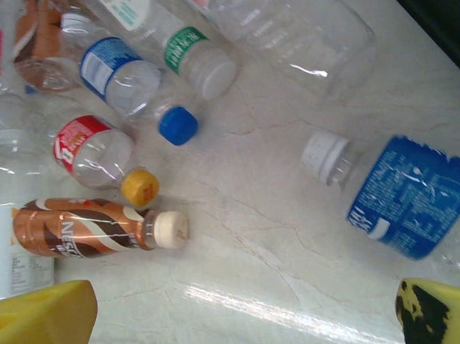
Which side of the photo, top or bottom, should a crop start from so that the brown bottle seen at x=53, y=226 disappears before the blue-capped bottle seen at x=140, y=91? bottom
If the image were rotated 180 degrees, which side of the brown bottle seen at x=53, y=226 would the blue-capped bottle seen at x=140, y=91 be on, left or right? left
Does nudging the blue cap seen at x=178, y=126 toward the right edge of the picture mean closing in on the brown bottle seen at x=53, y=226 sideways? no
If the camera swivels sideways, in which direction, right or left, is the blue-capped bottle seen at x=140, y=91 lost before it is ever centred? right
